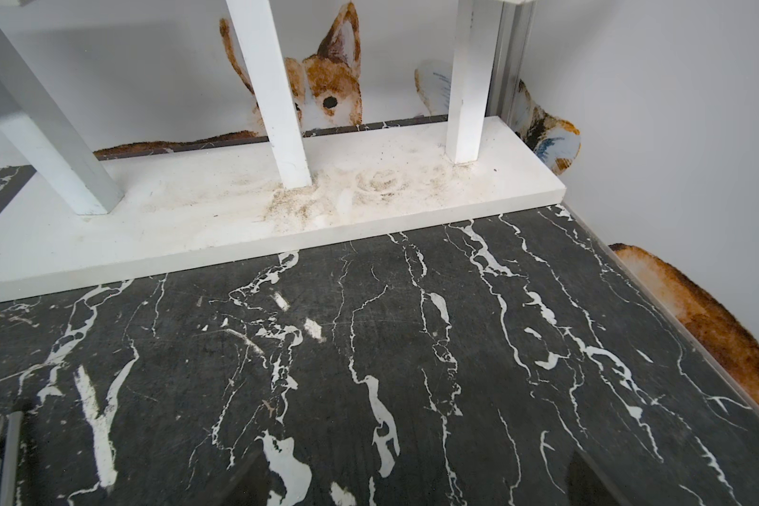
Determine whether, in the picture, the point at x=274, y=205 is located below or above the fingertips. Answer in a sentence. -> The point at x=274, y=205 appears above the fingertips in the picture.
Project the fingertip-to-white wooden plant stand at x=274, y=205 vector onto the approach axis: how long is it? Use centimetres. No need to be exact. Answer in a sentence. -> Depth-wise, along the approach, the white wooden plant stand at x=274, y=205 lies in front of the fingers by 20 centimetres.
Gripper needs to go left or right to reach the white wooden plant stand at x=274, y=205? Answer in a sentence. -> To line up with the white wooden plant stand at x=274, y=205, the gripper must shift left.
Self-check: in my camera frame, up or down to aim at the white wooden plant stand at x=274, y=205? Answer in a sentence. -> In my own camera frame, to point at the white wooden plant stand at x=274, y=205 I have to go up.
